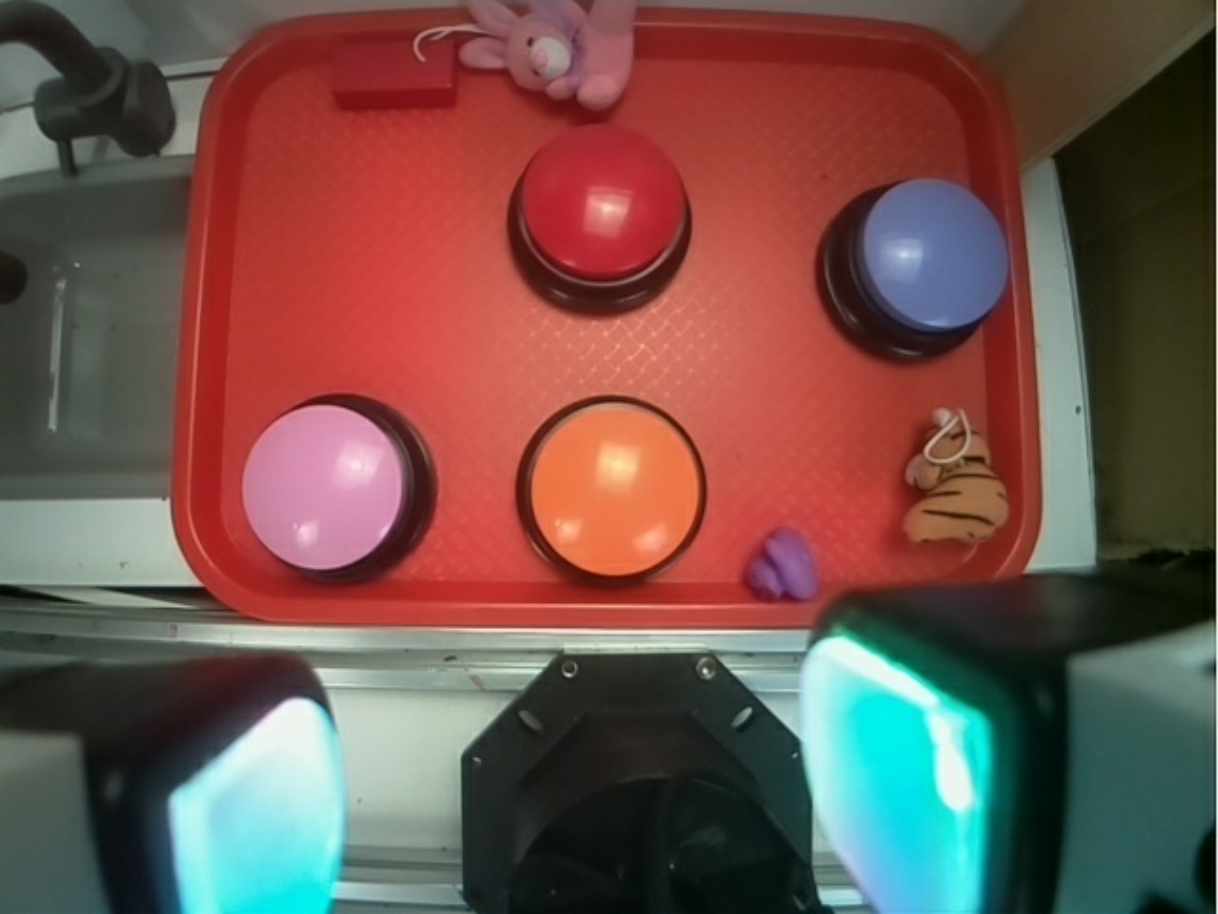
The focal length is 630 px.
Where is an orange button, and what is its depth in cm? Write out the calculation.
Pixel: (613, 486)
Opposite edges: (518, 490), (705, 490)
Apparent span = 705 - 518 = 187 px
Actual span ~ 7.8 cm
Depth = focal length * actual span / apparent span = 630 * 7.8 / 187 = 26.3 cm
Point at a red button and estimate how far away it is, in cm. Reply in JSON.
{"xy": [600, 204], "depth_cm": 26.9}
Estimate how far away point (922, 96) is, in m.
0.314
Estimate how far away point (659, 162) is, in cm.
27.3
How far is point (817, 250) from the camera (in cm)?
30.6
